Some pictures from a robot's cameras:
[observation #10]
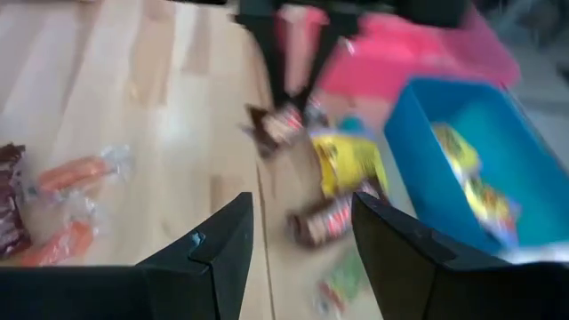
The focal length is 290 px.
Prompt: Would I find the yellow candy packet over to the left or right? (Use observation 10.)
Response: right

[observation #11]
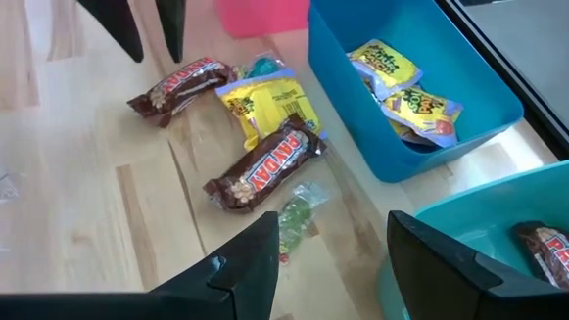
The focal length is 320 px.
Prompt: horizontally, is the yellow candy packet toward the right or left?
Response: right

